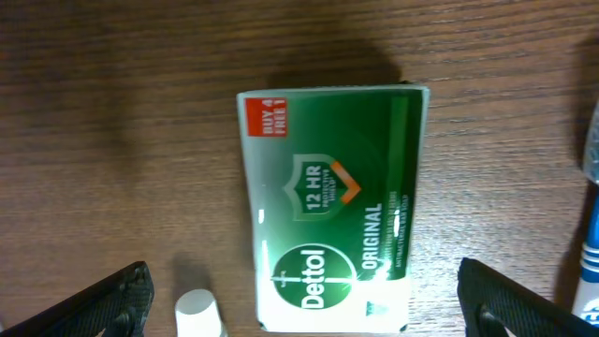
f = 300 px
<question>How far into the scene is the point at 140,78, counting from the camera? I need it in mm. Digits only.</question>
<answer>116</answer>
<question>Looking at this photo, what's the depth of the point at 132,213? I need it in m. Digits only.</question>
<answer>0.133</answer>
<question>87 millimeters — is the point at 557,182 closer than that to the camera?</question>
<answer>No</answer>
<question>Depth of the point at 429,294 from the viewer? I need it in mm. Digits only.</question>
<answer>135</answer>
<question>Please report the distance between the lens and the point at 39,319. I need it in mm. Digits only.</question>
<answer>62</answer>
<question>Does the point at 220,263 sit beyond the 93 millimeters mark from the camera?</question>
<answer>Yes</answer>
